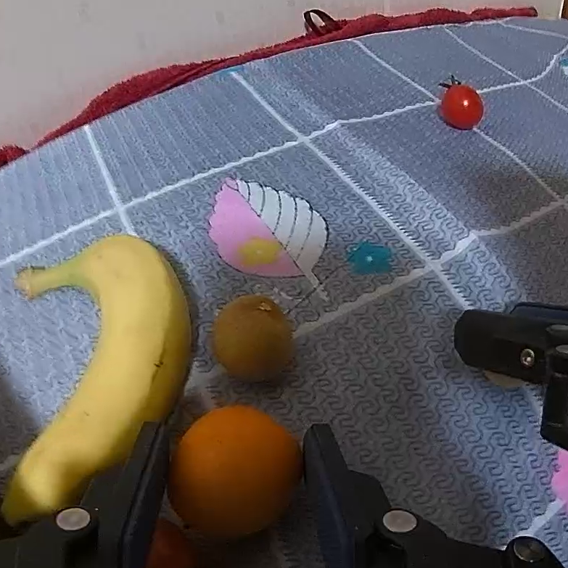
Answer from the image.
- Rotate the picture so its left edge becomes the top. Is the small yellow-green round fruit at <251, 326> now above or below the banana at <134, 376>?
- below
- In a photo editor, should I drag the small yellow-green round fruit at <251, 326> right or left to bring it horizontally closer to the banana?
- left
